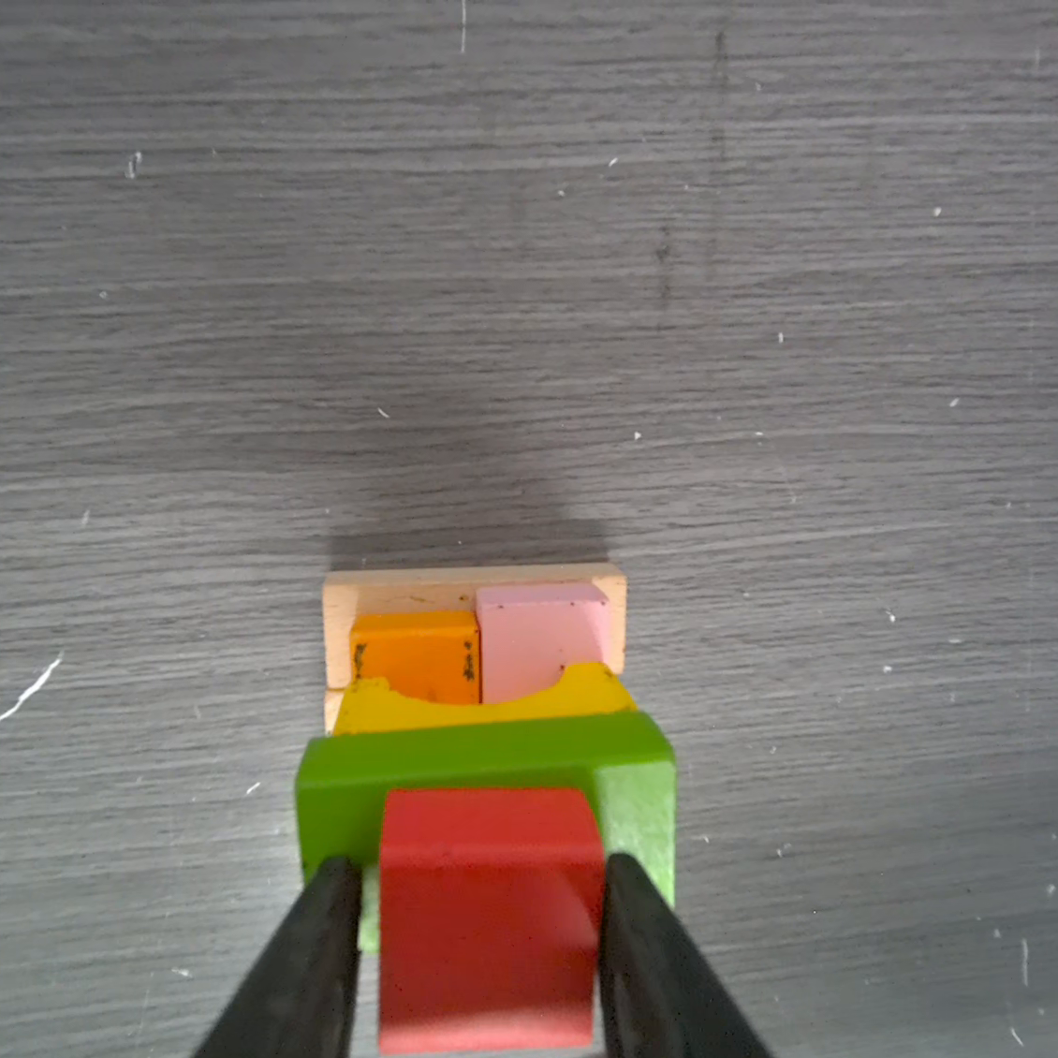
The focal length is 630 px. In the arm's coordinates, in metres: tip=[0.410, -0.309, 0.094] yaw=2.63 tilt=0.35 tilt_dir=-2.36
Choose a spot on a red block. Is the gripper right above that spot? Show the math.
Red block: at (489, 914)
Going straight down, the gripper lands at: (466, 900)
Offset right in the image: about 0.002 m
Offset up in the image: about 0.005 m (measured parallel to the ground, though from here the point appears below the landing spot)
Image right, in the arm's axes = (cos(yaw), sin(yaw)) = (cos(2.63), sin(2.63)) = (-0.872, 0.490)
Image up, in the arm's axes = (-sin(yaw), cos(yaw)) = (-0.490, -0.872)
Move = offset right * image right + offset up * image up = 0.002 * (-0.872, 0.490) + 0.005 * (-0.490, -0.872) = (-0.004, -0.003) m
Goal = tip + move = (0.410, -0.309) + (-0.004, -0.003) = (0.406, -0.312) m
Length of the move = sqrt((-0.004)^2 + (-0.003)^2) = 0.005 m
Lined up (within 0.02 m)? 0.005 < 0.02, so yes
